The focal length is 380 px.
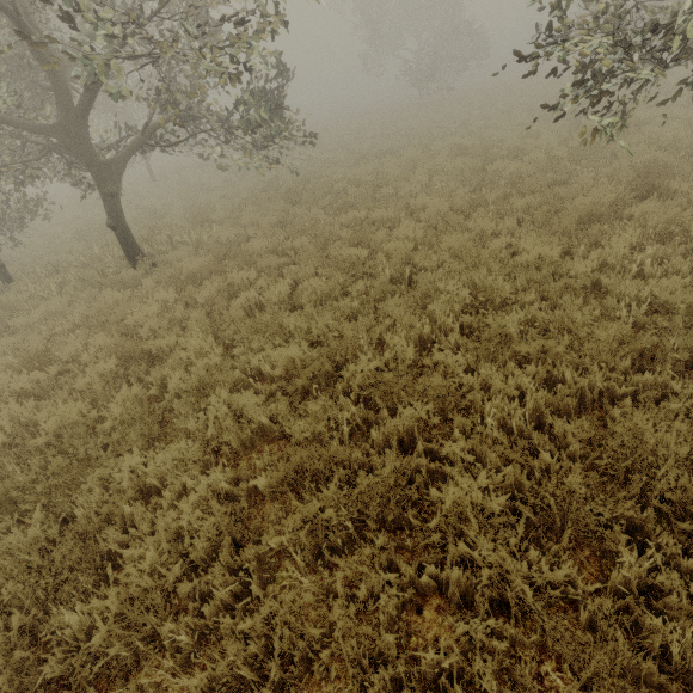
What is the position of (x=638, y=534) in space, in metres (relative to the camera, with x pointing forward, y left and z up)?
(2.79, -2.15, -1.38)

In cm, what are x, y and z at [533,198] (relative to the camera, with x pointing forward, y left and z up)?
(771, -386, 305)

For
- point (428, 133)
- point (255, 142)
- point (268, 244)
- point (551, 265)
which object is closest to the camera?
point (551, 265)

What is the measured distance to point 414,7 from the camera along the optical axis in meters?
30.6

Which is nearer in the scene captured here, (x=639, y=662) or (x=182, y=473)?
(x=639, y=662)

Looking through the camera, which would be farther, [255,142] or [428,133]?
[428,133]

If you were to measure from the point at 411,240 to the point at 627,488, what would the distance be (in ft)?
18.2

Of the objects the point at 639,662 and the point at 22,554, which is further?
the point at 22,554

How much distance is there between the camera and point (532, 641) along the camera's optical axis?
93.0 inches

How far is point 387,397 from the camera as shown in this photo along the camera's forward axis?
13.5 ft

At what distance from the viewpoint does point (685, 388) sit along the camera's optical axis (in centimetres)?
353

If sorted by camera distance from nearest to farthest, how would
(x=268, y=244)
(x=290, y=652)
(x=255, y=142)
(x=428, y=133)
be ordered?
(x=290, y=652), (x=268, y=244), (x=255, y=142), (x=428, y=133)

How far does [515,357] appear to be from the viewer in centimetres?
438

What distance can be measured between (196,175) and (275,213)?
17.4m

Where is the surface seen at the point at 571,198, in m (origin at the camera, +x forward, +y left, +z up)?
(7.83, -4.74, 3.11)

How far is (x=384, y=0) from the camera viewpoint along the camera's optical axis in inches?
1093

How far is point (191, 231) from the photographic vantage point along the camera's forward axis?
10.8 metres

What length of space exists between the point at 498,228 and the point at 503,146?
737 cm

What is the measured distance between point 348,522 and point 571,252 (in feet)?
18.3

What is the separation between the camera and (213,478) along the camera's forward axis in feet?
12.3

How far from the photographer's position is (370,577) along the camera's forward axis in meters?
2.92

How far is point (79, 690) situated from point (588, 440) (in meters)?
4.43
